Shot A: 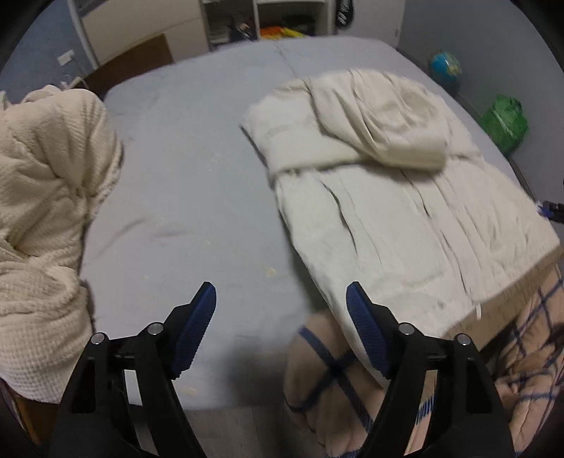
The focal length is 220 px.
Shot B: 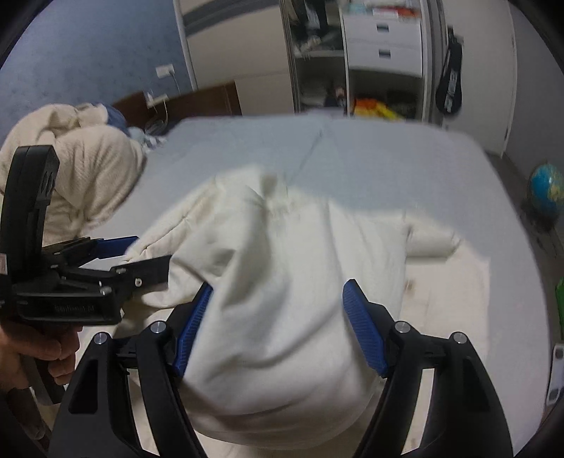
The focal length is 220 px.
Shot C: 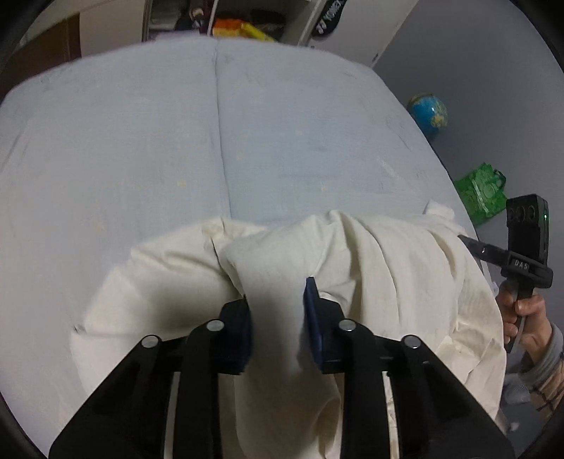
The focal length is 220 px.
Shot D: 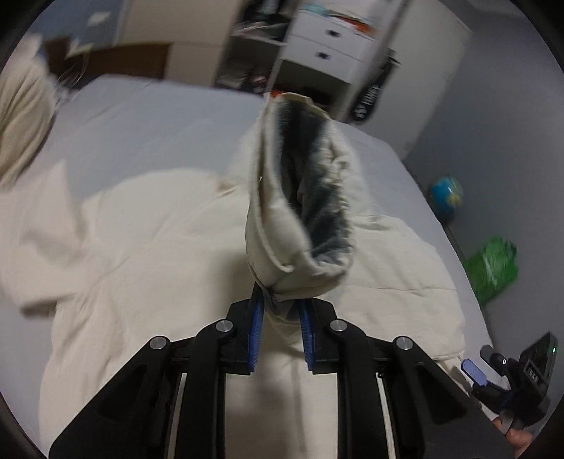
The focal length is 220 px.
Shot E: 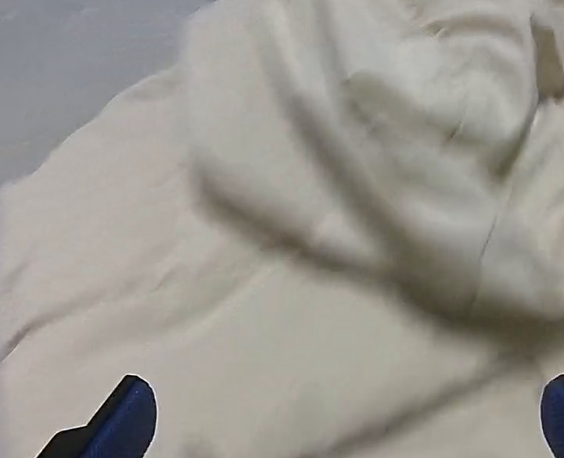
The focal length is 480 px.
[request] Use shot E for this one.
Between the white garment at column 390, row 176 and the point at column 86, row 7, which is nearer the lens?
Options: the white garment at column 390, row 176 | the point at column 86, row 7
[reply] the white garment at column 390, row 176
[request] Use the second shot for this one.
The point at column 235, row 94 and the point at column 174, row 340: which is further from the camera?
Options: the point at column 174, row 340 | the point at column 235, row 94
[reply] the point at column 235, row 94
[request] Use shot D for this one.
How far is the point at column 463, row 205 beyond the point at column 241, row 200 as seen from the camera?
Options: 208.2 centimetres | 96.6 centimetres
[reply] 96.6 centimetres
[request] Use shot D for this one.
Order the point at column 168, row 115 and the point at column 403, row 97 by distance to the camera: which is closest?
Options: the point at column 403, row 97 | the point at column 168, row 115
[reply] the point at column 168, row 115
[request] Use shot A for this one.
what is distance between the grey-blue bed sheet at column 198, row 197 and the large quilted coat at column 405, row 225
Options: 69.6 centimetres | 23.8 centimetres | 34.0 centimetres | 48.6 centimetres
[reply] 34.0 centimetres
